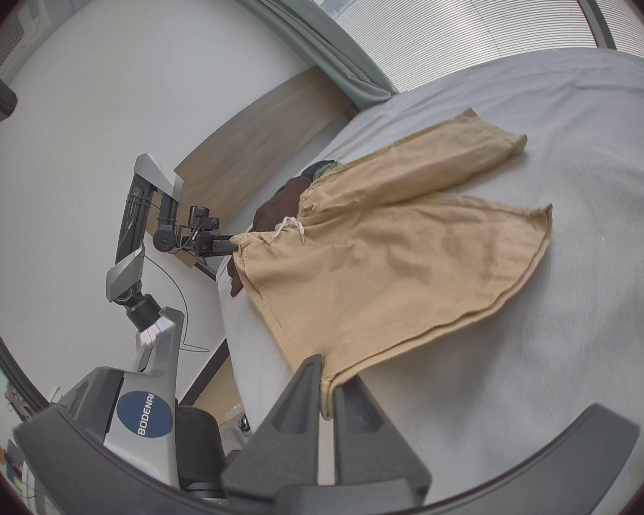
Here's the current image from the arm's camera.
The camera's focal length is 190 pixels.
camera range to the point at (435, 184) (cm): 23.5
camera range to the point at (202, 177) (cm): 84.9
camera range to the point at (214, 146) (cm): 85.1
camera range to the point at (449, 289) (cm): 14.6
